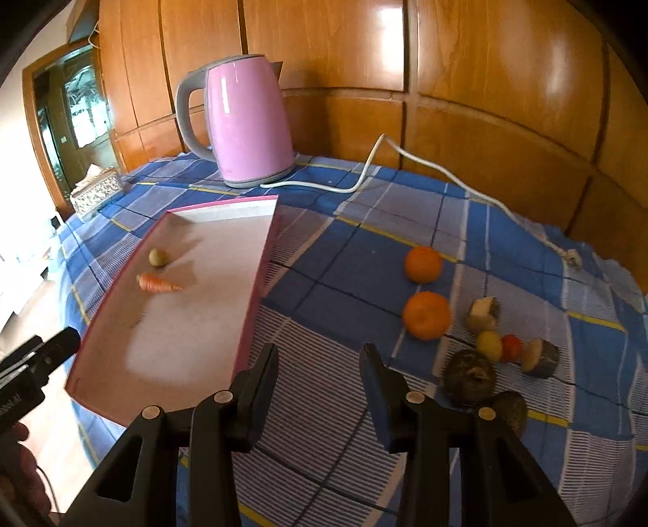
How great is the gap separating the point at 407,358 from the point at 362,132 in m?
0.427

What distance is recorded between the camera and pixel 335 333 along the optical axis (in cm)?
20.3

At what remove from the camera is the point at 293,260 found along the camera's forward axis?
0.859 ft

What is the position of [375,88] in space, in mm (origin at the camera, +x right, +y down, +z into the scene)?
(105, -359, 350)

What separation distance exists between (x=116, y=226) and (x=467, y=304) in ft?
2.037

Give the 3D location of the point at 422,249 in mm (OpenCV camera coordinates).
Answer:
(102, -33, 230)

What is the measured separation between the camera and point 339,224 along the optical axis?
30.4cm

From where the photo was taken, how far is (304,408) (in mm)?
159

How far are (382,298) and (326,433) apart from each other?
0.428 feet

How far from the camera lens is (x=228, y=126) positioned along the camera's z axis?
324 mm

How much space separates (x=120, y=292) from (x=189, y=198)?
0.252 metres

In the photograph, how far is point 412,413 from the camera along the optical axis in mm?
69

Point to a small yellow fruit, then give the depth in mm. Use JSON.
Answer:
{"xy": [489, 345], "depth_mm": 166}

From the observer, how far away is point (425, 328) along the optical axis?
0.590 ft

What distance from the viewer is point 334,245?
0.279 m

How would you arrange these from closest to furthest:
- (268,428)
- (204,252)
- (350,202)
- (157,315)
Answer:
1. (268,428)
2. (157,315)
3. (204,252)
4. (350,202)

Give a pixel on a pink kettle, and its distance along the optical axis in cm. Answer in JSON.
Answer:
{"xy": [247, 122], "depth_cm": 32.3}

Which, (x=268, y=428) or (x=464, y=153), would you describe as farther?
(x=464, y=153)

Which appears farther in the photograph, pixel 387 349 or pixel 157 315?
pixel 157 315
